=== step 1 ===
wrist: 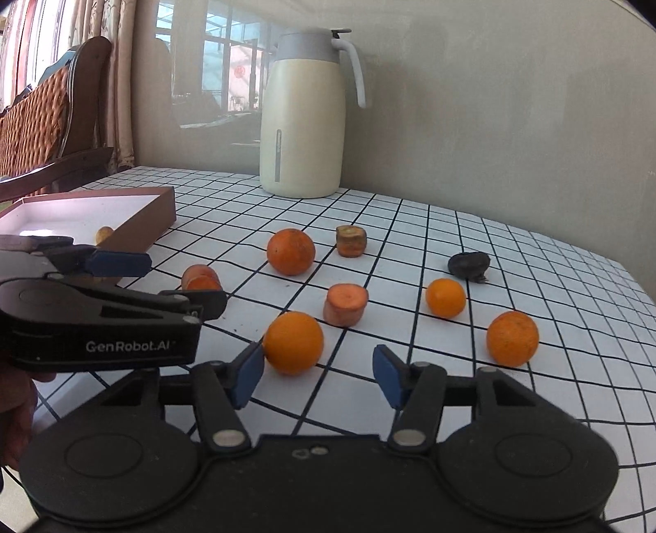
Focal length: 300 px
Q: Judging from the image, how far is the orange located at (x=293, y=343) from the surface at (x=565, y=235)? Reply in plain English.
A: 22.0 inches or so.
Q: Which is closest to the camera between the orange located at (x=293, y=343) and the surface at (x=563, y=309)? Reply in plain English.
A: Looks like the orange located at (x=293, y=343).
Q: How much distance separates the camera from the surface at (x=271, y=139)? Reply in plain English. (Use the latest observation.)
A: Roughly 16.5 inches from the viewpoint.
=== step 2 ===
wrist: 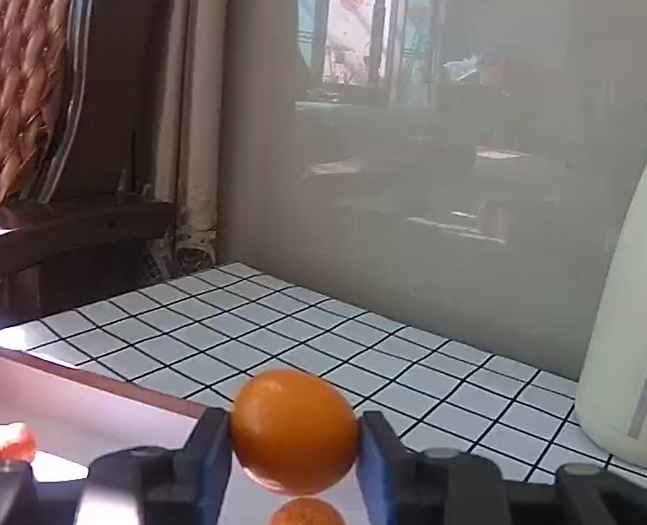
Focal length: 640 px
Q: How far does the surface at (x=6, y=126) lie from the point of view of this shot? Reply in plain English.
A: The camera is 27.4 inches from the surface at (x=6, y=126).
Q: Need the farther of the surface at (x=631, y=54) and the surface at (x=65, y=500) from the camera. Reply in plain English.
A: The surface at (x=631, y=54) is the more distant one.
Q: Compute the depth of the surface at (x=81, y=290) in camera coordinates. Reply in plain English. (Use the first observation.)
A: It's roughly 3.9 inches from the lens.
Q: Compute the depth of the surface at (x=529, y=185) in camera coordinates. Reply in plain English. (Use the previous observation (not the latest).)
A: It's about 17.2 inches away.
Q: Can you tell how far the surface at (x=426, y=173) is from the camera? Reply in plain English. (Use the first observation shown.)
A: Close to 19.6 inches.
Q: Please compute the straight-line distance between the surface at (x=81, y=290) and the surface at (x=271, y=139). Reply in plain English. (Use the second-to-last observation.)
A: They're about 14.8 inches apart.
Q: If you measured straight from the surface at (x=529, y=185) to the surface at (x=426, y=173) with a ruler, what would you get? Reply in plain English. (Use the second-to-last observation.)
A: 7.5 inches or so.
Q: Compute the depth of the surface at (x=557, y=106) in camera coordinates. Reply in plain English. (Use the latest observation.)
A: Its depth is about 21.6 inches.
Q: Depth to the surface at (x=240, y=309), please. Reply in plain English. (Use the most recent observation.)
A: Maybe 24.8 inches.
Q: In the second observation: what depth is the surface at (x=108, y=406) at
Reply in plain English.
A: That's 15.1 inches.
